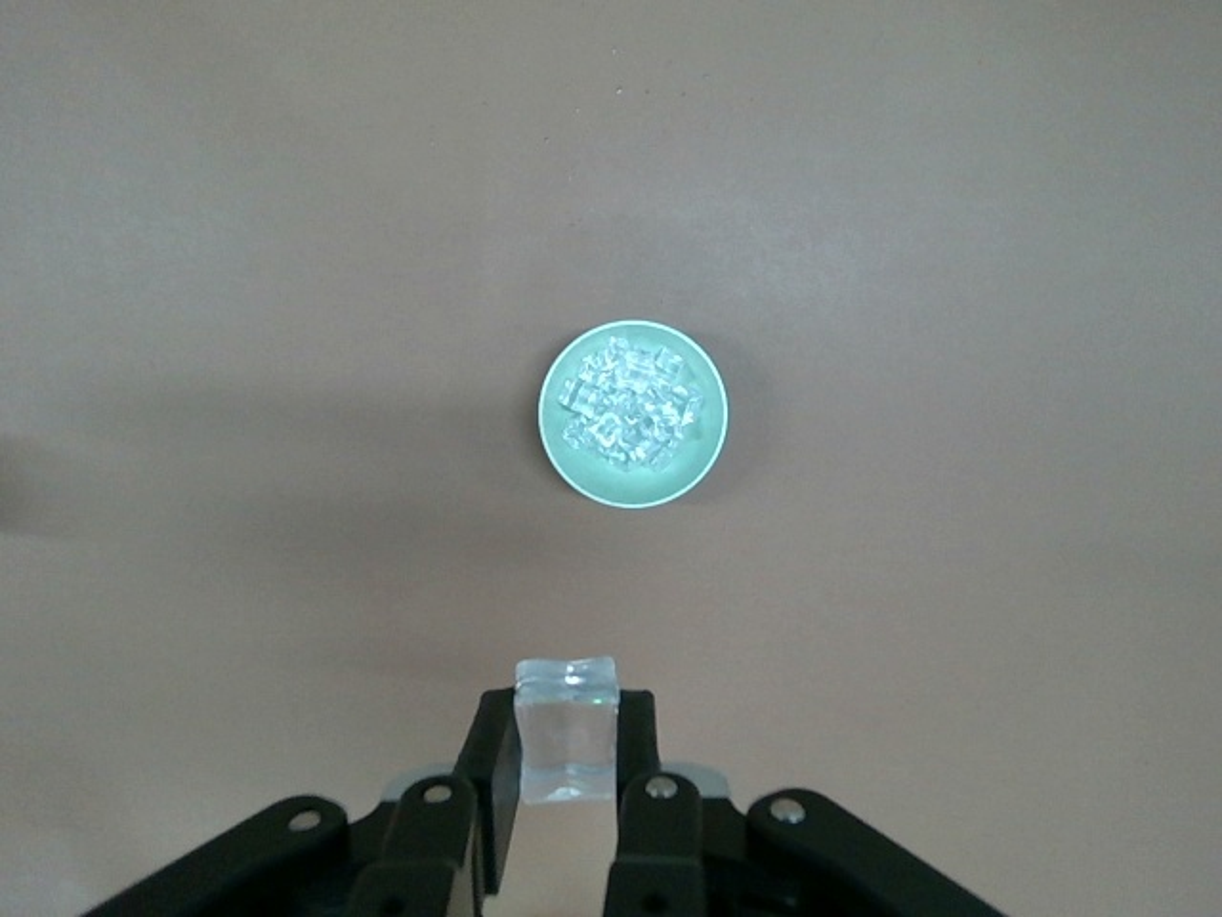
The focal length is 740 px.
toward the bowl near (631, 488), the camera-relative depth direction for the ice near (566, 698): farther
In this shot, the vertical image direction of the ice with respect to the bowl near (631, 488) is down.
